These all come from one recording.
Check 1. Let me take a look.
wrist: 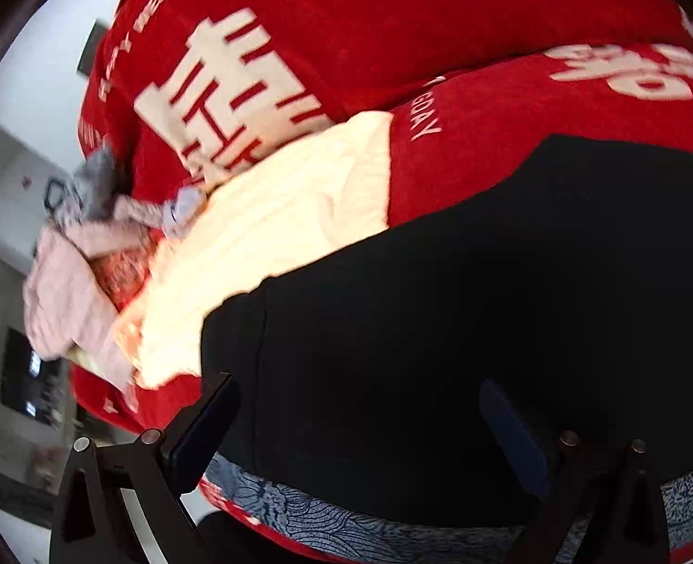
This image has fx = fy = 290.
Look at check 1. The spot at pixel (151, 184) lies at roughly 50.6 cm from the camera.
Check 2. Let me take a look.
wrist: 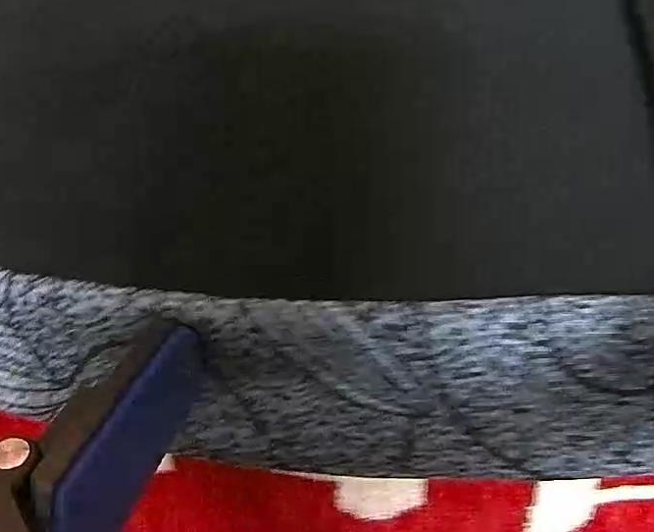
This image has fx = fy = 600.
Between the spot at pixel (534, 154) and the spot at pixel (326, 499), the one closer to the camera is the spot at pixel (534, 154).
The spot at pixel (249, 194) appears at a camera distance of 12.7 cm.
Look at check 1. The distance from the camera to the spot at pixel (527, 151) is 15.8 cm.
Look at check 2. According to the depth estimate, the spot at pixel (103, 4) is 13.8 cm from the camera.
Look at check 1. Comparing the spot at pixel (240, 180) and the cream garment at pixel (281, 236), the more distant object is the spot at pixel (240, 180).
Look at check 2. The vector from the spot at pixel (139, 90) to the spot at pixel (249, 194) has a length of 3.8 cm.
